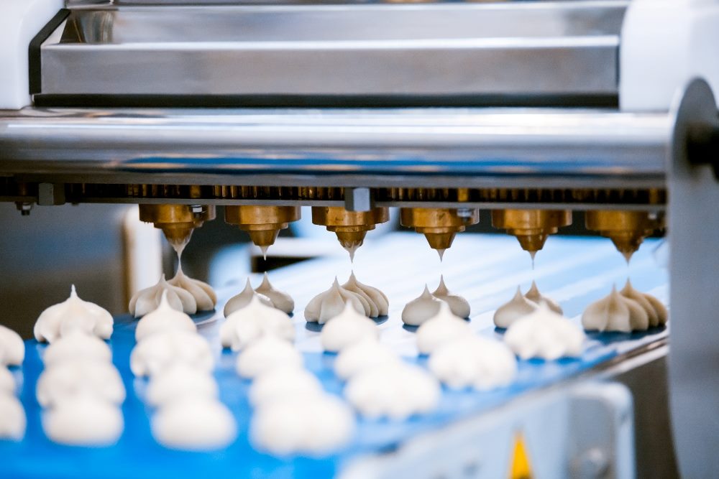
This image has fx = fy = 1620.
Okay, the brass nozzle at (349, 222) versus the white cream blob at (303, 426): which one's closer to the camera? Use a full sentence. From the camera's viewpoint, the closer of the brass nozzle at (349, 222) and the white cream blob at (303, 426) is the white cream blob.
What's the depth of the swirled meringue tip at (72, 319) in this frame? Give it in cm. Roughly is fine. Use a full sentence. The swirled meringue tip at (72, 319) lies at roughly 104 centimetres from the camera.
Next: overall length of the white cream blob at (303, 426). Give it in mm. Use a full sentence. At full length, the white cream blob at (303, 426) measures close to 53 millimetres.
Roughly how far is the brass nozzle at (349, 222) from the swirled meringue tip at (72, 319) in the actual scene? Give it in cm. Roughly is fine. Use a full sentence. Measured in 3D, the distance from the brass nozzle at (349, 222) to the swirled meringue tip at (72, 319) is 19 centimetres.
